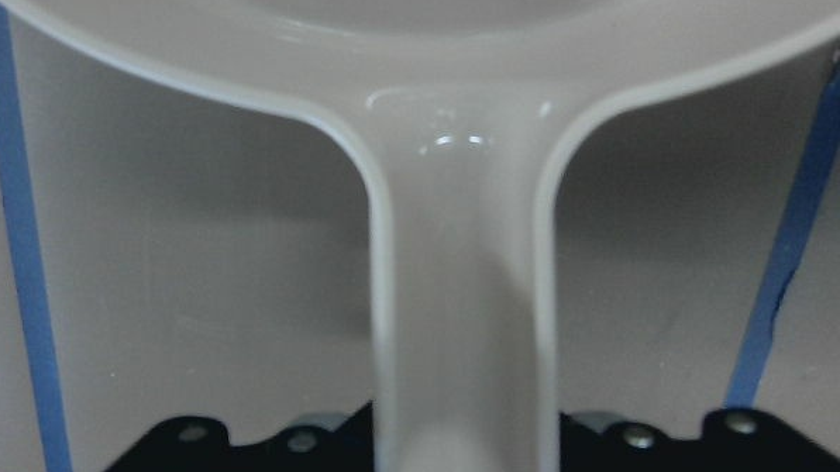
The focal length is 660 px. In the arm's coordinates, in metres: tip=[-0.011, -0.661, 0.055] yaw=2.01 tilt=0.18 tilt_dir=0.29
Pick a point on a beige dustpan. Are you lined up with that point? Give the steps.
Beige dustpan: pixel (461, 305)
Going straight down, the gripper lands at: (447, 376)
Error right in the picture ≈ 0.004 m
Error up in the picture ≈ 0.019 m
Picture right, in the arm's axes = (cos(yaw), sin(yaw)) = (cos(2.01), sin(2.01)) = (-0.425, 0.905)
Picture up, in the arm's axes = (-sin(yaw), cos(yaw)) = (-0.905, -0.425)
Move = error right × picture right + error up × picture up = 0.004 × (-0.425, 0.905) + 0.019 × (-0.905, -0.425) = (-0.019, -0.004) m
Target = tip + move = (-0.011, -0.661) + (-0.019, -0.004) = (-0.030, -0.665) m
Length of the move = √((-0.019)² + (-0.004)²) = 0.019 m
Lined up (within 0.02 m)? 0.019 < 0.02, so yes
